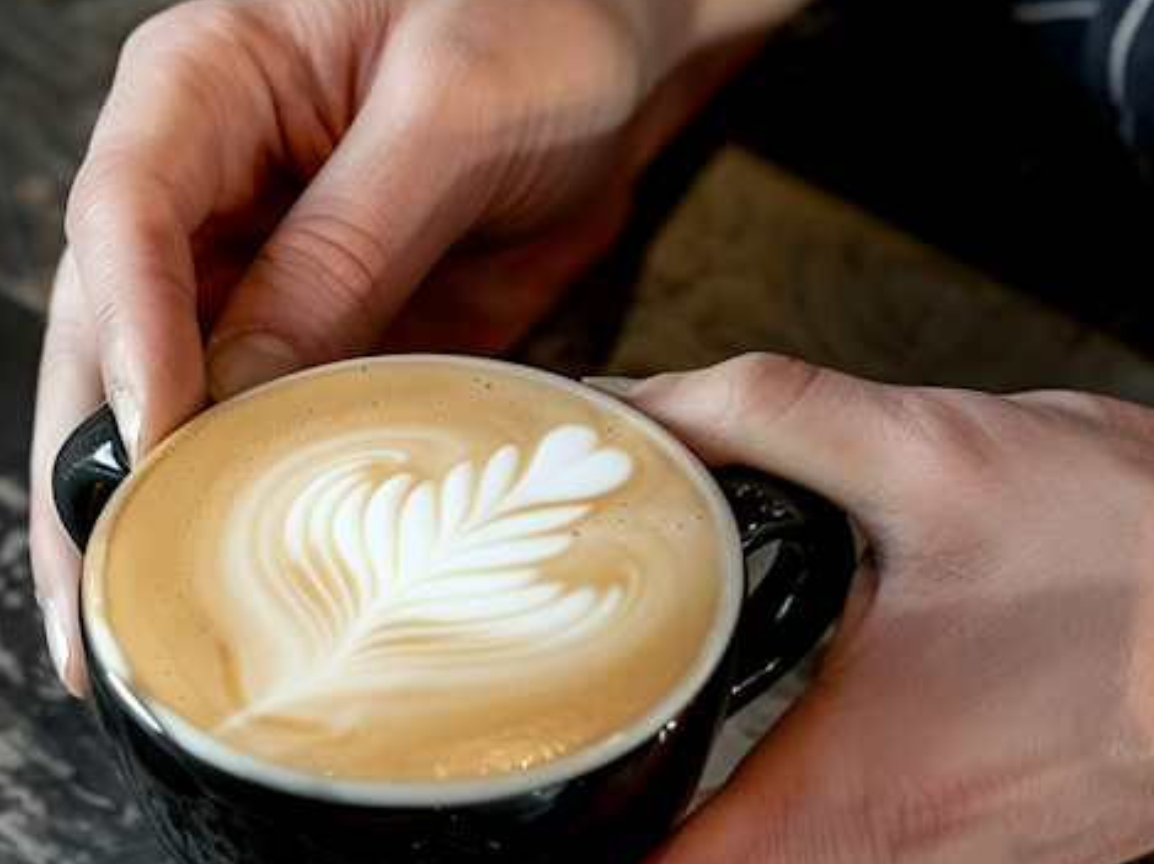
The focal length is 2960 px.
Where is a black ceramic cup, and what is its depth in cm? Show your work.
Pixel: (451, 833)
Edges: (163, 833), (835, 619)
Size in pixels = sqrt((835 - 163)^2 + (833 - 619)^2) = 705 px
Real size: about 11.6 cm
Distance = focal length * real size / size in pixels = 2960 * 11.6 / 705 = 48.7 cm
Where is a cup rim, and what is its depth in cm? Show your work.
Pixel: (419, 788)
Edges: (99, 670), (744, 596)
Size in pixels = sqrt((744 - 99)^2 + (670 - 596)^2) = 649 px
Real size: about 10.4 cm
Distance = focal length * real size / size in pixels = 2960 * 10.4 / 649 = 47.4 cm
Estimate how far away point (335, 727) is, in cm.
48.2
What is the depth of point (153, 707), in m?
0.48
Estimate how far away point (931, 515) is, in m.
0.55
